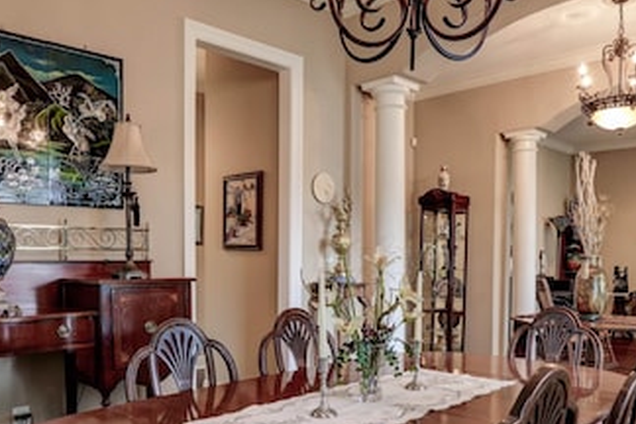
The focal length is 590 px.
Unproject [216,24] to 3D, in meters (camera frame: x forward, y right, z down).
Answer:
(3.84, -0.63, -1.14)

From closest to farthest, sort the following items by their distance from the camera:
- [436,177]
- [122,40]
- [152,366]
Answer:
1. [152,366]
2. [122,40]
3. [436,177]

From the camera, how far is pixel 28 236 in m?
2.89

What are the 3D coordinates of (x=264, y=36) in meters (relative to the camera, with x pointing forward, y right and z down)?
(4.12, -0.36, -1.15)

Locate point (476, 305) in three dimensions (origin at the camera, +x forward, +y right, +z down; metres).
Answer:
(6.13, 1.66, 1.00)

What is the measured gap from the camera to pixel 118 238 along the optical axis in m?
3.25

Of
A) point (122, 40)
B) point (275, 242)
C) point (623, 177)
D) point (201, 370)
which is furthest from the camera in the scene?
point (623, 177)

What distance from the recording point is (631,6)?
467 cm

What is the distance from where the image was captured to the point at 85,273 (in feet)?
10.1

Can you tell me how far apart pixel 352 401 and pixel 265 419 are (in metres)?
0.34

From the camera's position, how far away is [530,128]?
5.97m

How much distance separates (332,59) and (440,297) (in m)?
2.71

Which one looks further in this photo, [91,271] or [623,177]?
[623,177]

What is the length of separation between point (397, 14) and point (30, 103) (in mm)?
2543

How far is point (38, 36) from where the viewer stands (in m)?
3.04

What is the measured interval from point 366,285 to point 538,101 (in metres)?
2.87

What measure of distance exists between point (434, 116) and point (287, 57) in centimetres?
293

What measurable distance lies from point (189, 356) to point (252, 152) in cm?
275

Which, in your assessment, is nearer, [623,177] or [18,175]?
[18,175]

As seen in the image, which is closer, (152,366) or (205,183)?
(152,366)

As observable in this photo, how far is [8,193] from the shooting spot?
2847 millimetres

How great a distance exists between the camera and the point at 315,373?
92.3 inches

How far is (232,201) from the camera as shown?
15.9 feet
